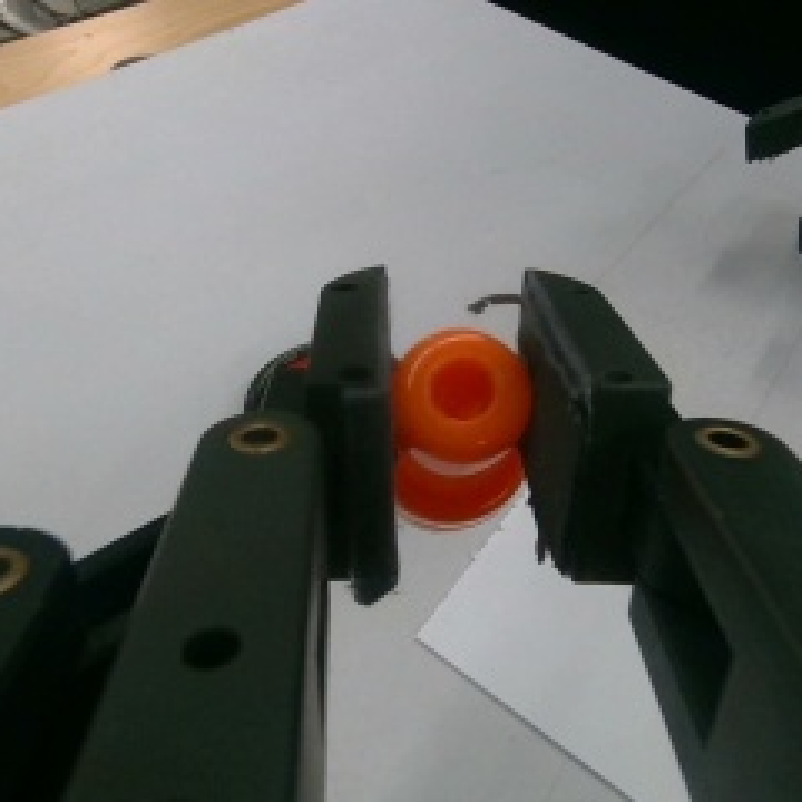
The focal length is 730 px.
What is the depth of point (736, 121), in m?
0.491
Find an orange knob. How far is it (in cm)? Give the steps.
Pixel: (459, 375)
Edge pixels: (461, 329), (461, 526)
Span in the image = 526 - 329 = 197 px
True span ≈ 3.0 cm
Distance = focal length × true span / span in the image = 730 × 3.0 / 197 = 11.1 cm
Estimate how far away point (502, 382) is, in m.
0.103
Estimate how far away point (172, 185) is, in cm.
35.3
